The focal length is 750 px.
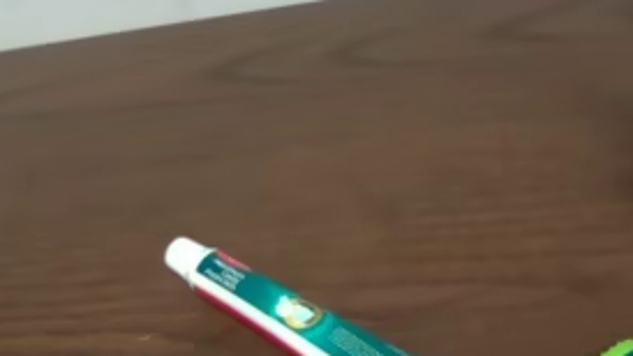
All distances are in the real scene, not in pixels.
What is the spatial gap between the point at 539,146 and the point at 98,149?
0.865 ft

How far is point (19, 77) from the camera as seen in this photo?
56.1 centimetres

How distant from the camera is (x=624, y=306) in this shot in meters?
0.318

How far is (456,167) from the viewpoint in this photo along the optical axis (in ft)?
1.338

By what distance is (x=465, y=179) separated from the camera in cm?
39.9

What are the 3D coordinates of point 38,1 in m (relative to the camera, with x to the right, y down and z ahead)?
(-0.225, -0.142, 0.586)

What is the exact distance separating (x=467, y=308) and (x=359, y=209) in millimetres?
85

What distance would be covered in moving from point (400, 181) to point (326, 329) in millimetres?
123

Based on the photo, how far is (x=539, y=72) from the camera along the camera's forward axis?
476 mm

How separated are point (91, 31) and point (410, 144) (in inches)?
12.34

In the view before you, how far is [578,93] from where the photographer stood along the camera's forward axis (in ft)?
1.479

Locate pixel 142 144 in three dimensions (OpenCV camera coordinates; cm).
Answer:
(-11.0, -2.1, 46.3)

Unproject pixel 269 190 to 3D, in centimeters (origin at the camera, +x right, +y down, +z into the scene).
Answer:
(-2.7, 0.7, 41.0)

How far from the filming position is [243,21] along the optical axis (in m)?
0.594

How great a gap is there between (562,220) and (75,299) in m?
0.236

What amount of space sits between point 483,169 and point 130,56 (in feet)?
0.977

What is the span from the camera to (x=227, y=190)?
16.31 inches

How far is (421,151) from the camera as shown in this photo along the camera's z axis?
42.3 centimetres
